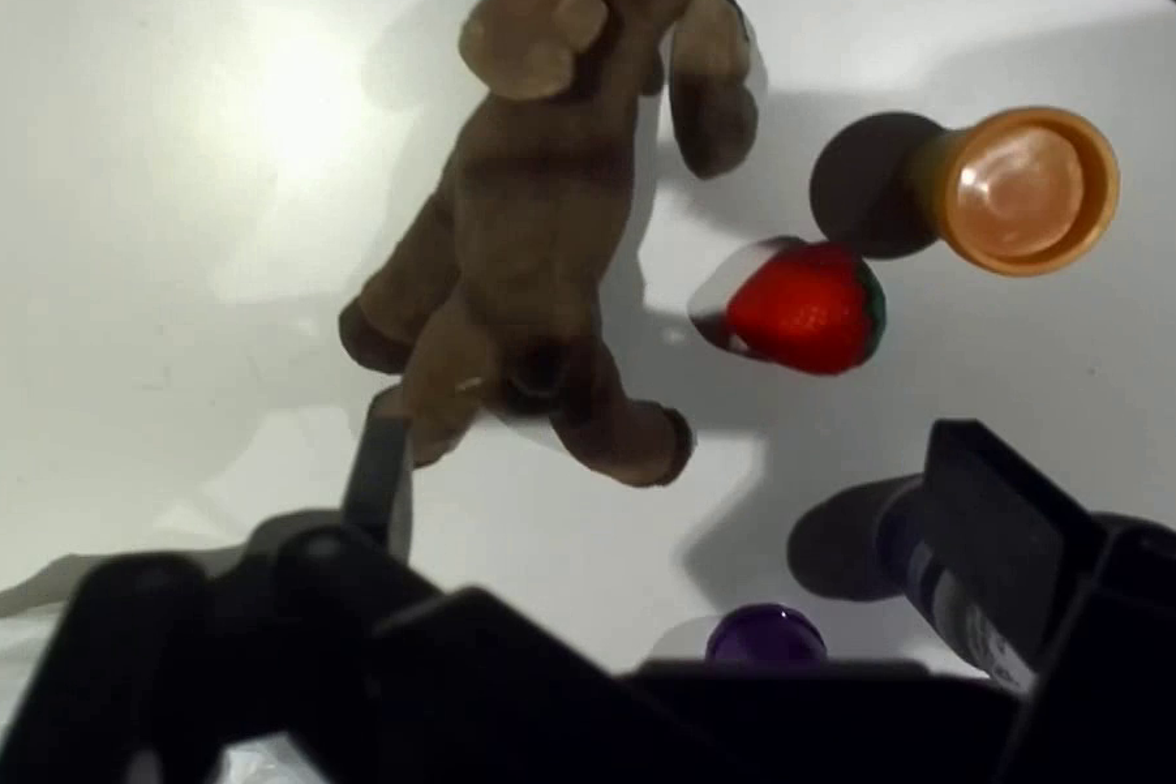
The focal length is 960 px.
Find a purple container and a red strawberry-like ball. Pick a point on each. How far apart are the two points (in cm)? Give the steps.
Purple container: pixel (767, 635), depth ≈ 35.6 cm
Red strawberry-like ball: pixel (807, 309), depth ≈ 30.7 cm
Offset in the image plane ≈ 12.1 cm
Depth offset = 35.6 - 30.7 = 4.9 cm
Straight-line distance = sqrt(offset in the image plane^2 + depth offset^2) = sqrt(12.1^2 + 4.9^2) = 13.1 cm
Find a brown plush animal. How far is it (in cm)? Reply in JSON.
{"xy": [471, 318], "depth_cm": 26.7}
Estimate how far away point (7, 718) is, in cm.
30.4
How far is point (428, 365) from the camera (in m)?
0.281
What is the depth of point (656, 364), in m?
0.352
